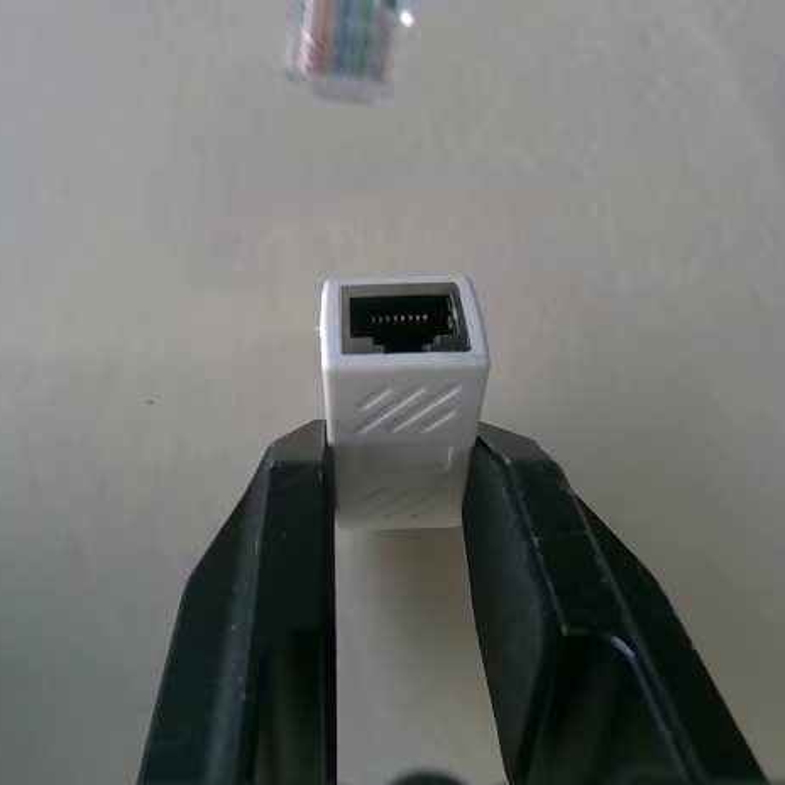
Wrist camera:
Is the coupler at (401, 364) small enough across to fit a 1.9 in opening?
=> Yes
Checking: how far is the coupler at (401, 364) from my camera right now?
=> 3.2 in, roughly.
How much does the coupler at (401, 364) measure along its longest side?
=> About 1.4 in.
